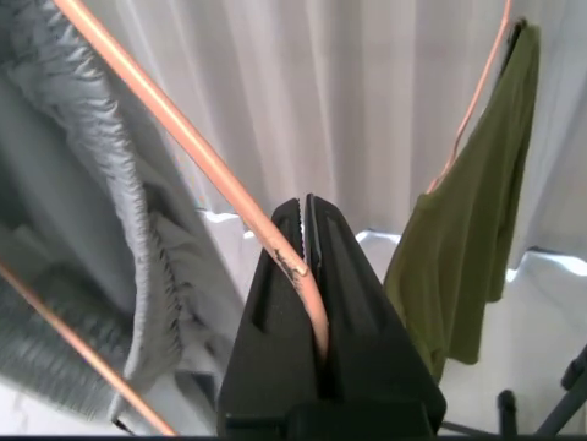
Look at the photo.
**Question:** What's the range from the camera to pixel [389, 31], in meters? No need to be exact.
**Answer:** It's roughly 1.0 meters from the lens.

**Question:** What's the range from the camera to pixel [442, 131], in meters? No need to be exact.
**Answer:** It's roughly 1.2 meters from the lens.

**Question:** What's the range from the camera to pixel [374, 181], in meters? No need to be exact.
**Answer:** It's roughly 1.4 meters from the lens.

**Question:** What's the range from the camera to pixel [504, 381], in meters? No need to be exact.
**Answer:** It's roughly 1.1 meters from the lens.

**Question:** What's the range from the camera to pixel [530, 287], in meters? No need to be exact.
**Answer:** It's roughly 1.4 meters from the lens.

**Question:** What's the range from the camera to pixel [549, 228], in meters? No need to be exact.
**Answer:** It's roughly 1.4 meters from the lens.

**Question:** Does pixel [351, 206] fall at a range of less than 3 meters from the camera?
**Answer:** yes

